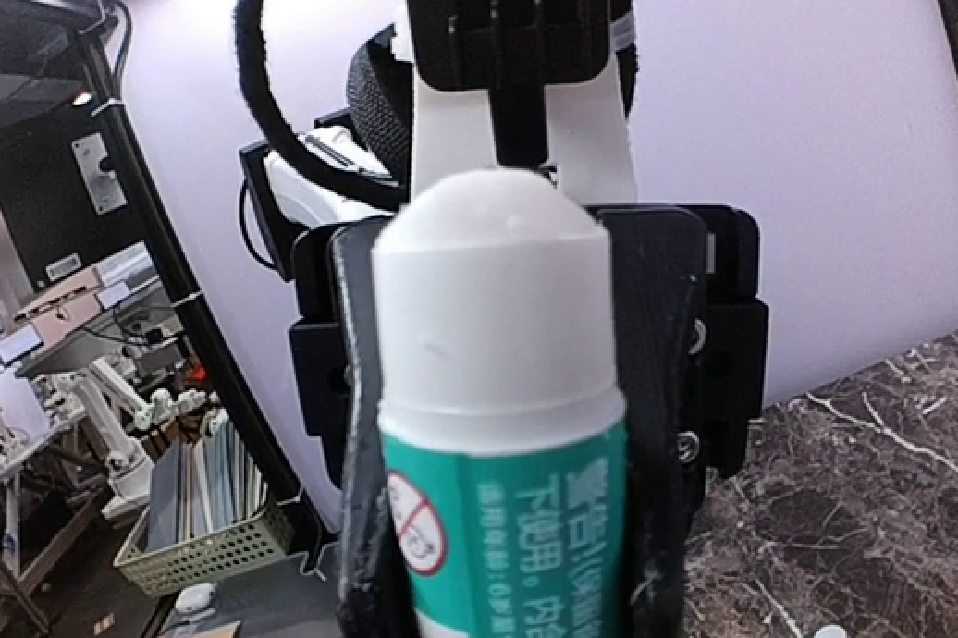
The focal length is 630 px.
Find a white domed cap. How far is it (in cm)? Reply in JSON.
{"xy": [494, 269], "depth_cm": 4.8}
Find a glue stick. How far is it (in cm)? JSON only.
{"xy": [502, 400], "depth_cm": 5.0}
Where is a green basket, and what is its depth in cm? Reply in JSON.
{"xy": [256, 542], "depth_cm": 76.7}
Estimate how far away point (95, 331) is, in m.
0.786
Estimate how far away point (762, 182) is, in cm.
67.2
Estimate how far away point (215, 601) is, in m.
0.736
